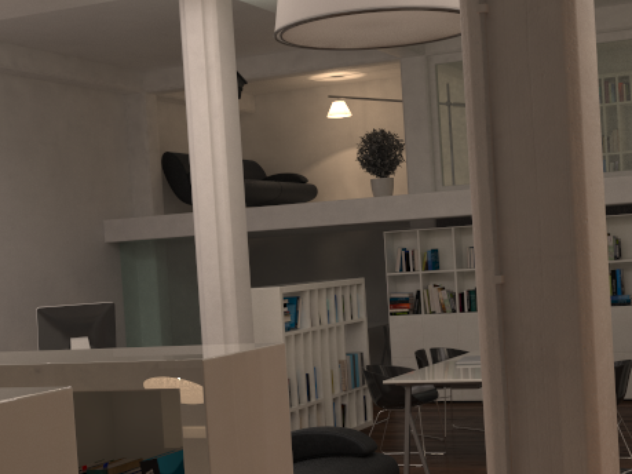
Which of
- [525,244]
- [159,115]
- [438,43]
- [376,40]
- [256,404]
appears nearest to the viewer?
[256,404]

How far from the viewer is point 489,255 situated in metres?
4.33

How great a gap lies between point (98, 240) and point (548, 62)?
15227 millimetres

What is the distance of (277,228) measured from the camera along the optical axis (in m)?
17.8

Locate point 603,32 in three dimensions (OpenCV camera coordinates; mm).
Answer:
(3928, -2783, 16808)

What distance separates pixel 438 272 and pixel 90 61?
609 cm

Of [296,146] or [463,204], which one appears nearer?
[463,204]

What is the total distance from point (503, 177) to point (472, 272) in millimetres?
13214

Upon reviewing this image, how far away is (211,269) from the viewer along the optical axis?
39.2 feet

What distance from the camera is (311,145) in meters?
22.9

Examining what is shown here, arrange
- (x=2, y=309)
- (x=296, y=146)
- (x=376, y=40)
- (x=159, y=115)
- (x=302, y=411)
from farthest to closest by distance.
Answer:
(x=296, y=146) > (x=159, y=115) > (x=2, y=309) > (x=302, y=411) > (x=376, y=40)

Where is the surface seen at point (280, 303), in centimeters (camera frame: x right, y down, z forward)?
(-37, 69, 1266)

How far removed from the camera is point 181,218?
1845 centimetres

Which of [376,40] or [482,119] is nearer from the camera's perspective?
[482,119]

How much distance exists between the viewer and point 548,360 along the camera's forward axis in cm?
425

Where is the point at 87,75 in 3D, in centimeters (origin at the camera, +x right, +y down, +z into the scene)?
(-339, -239, 1832)

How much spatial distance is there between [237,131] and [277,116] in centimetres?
1098

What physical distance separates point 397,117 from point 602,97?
19.0 feet

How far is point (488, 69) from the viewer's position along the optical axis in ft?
14.1

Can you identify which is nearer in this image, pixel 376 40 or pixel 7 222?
pixel 376 40

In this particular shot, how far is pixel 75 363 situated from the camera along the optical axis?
363 cm

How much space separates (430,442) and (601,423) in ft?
31.8

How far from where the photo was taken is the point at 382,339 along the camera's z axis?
73.3ft
